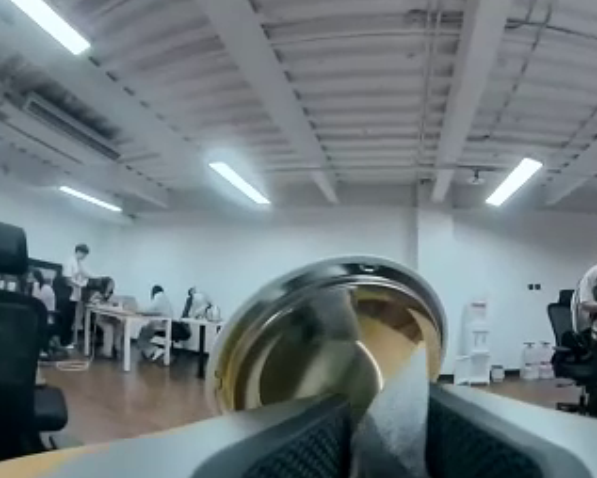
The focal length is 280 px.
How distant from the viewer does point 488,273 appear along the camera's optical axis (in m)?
3.369

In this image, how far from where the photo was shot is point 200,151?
3.753 metres

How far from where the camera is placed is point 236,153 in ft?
12.313

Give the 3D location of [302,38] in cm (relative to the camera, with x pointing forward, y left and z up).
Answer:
(191.1, 4.4, 147.5)

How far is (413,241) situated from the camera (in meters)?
3.846

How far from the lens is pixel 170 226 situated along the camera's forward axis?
4.835m

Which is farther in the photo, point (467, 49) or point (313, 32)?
point (313, 32)

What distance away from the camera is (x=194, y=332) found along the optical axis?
4281mm

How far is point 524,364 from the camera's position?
2.786 meters

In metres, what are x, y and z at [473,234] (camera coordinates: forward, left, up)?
(3.552, -2.480, 0.092)

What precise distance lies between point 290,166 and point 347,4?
96.76 inches

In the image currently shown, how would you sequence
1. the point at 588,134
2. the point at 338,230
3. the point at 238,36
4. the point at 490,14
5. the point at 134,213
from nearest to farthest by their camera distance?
the point at 490,14, the point at 238,36, the point at 588,134, the point at 338,230, the point at 134,213

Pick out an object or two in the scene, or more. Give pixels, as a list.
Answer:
- tea bag (383, 441)

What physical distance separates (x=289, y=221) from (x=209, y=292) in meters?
1.624

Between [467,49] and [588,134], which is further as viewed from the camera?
[588,134]

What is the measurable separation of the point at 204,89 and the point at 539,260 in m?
4.745

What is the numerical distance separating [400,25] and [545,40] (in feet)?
3.544

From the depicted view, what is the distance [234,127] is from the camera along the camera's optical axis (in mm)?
3166
